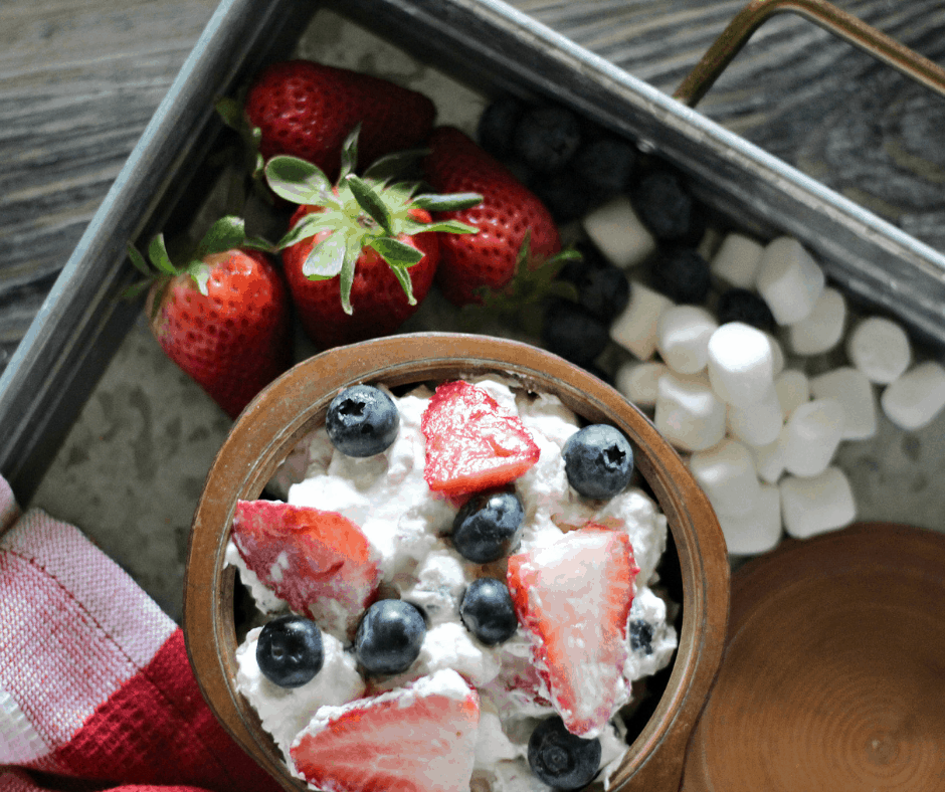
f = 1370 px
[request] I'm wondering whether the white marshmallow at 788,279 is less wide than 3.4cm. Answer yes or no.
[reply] yes
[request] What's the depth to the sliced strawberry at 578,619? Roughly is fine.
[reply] The distance from the camera to the sliced strawberry at 578,619 is 28cm.
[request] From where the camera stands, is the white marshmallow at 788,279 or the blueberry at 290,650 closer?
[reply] In the comparison between the white marshmallow at 788,279 and the blueberry at 290,650, the closer to the camera is the blueberry.
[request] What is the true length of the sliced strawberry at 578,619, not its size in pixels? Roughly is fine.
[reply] The object referred to as the sliced strawberry at 578,619 is roughly 4cm long.
